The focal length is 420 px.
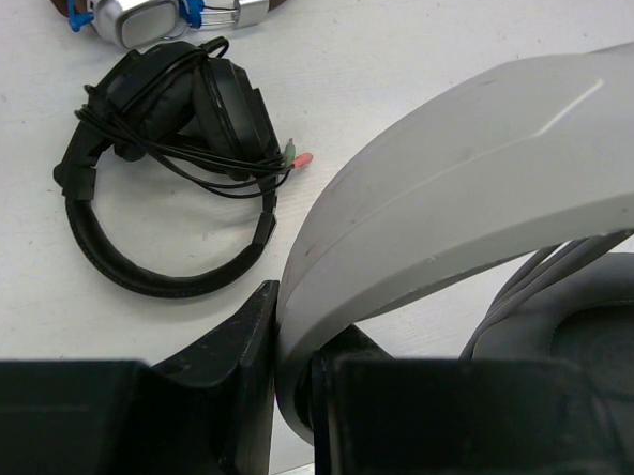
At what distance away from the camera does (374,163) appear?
0.088m

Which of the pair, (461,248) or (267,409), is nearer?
(461,248)

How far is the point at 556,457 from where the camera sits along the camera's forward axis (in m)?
0.029

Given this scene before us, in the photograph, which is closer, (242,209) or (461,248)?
(461,248)

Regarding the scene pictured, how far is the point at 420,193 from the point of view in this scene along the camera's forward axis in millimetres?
71

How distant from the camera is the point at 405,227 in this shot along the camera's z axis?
0.230 feet

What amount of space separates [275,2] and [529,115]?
0.345 m

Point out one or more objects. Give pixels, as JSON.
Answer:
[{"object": "wide white band", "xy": [459, 187]}]

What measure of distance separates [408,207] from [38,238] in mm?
344

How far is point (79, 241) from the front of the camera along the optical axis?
29.4cm

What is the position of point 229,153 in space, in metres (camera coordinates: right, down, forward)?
(-0.060, -0.058, 0.288)

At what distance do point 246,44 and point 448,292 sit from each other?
0.281m

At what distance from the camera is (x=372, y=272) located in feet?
0.237

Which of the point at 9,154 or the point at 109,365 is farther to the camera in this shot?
the point at 9,154

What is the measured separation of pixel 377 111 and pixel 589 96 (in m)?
0.331

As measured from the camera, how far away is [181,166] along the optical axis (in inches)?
13.65

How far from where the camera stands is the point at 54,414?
0.031 meters

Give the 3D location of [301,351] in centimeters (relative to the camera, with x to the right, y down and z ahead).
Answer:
(-0.3, 2.4, 8.7)
